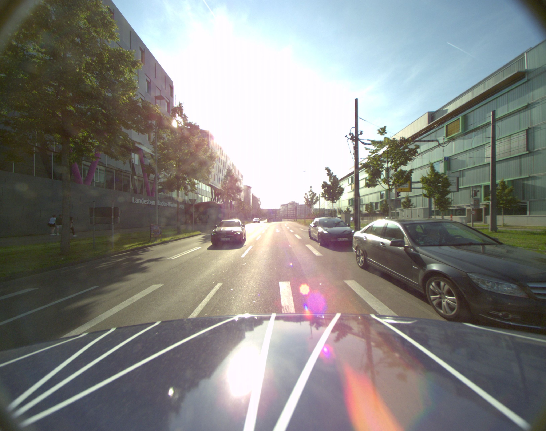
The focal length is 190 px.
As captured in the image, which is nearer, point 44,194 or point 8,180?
point 8,180

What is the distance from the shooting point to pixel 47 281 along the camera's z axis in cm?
562

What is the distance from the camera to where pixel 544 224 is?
27.0 metres

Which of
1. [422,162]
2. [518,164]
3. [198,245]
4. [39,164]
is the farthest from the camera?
[422,162]

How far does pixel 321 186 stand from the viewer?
20.5 metres

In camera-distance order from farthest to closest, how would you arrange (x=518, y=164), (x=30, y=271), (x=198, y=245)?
(x=518, y=164) > (x=198, y=245) > (x=30, y=271)

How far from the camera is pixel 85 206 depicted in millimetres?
19962

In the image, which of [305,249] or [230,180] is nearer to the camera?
[305,249]

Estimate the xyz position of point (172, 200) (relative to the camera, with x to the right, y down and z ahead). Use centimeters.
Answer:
(-1947, -323, 3665)

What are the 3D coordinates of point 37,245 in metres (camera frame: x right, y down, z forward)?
(-14.51, 1.68, 11.78)

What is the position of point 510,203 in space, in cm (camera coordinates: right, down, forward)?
(3274, -196, 2655)

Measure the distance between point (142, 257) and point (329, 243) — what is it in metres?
8.71

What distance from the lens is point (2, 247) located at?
10907 mm

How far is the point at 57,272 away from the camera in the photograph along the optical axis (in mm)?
6454

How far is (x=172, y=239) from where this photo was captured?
14642mm

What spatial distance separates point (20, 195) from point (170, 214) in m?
21.3

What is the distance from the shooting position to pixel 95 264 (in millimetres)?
7554

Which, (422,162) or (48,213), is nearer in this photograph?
(48,213)

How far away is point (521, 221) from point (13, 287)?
168 ft

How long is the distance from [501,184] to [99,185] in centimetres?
5386

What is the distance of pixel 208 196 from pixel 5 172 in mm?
44817

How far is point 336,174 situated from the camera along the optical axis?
20.0 meters

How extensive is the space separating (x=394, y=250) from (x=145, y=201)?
110 ft
